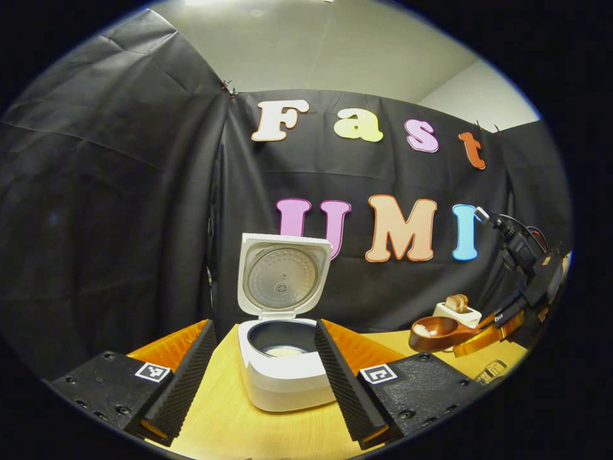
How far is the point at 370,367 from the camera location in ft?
0.260

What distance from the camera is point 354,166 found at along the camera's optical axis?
85.1 cm

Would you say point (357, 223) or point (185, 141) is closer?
point (185, 141)

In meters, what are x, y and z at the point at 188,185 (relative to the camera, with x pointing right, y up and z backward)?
(-0.439, 0.196, -0.662)

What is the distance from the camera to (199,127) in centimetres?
67.5

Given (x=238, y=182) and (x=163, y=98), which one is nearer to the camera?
(x=163, y=98)

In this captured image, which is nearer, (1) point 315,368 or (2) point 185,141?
(1) point 315,368

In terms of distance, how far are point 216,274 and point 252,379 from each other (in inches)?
24.70

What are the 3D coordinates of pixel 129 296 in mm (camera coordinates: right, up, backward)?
(-466, -210, -366)

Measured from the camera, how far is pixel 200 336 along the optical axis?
0.343ft

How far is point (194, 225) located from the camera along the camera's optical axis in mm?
684

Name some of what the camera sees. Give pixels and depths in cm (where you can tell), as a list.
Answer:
- wooden spoon (435, 330)
- white rice cooker (283, 377): 22.0 cm
- clear slotted holder (491, 369)

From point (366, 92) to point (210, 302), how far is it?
4.913 feet

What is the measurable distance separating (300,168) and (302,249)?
51.7 centimetres

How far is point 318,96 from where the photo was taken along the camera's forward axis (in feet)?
2.863

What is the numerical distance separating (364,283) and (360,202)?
1.295 ft

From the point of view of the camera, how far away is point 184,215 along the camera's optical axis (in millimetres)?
646

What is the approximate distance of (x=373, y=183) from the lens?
0.845 m
